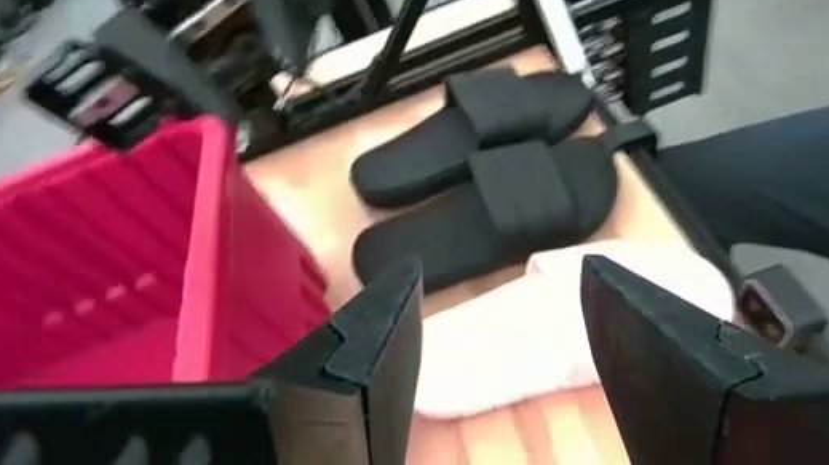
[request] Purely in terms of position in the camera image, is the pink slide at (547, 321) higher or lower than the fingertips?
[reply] Lower
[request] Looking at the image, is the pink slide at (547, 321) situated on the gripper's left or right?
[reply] Right
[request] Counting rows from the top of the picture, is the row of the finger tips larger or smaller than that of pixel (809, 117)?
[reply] Larger
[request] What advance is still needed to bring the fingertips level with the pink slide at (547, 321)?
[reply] 23.3 cm
